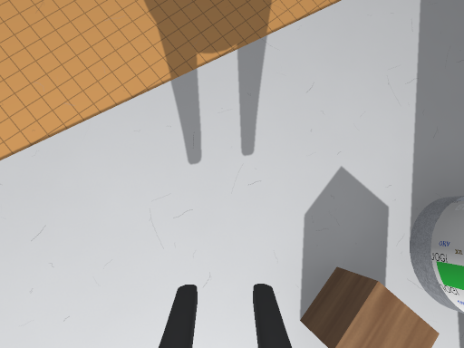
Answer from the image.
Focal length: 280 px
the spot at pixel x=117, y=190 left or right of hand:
Left.
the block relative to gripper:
Right: 5.9 centimetres; down: 1.9 centimetres; forward: 0.4 centimetres.
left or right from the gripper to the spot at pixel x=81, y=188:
Left.
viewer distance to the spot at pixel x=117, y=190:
14.5 centimetres.
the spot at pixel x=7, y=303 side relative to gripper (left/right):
Left.
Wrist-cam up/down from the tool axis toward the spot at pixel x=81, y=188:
Up.
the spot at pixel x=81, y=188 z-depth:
14.3 centimetres.
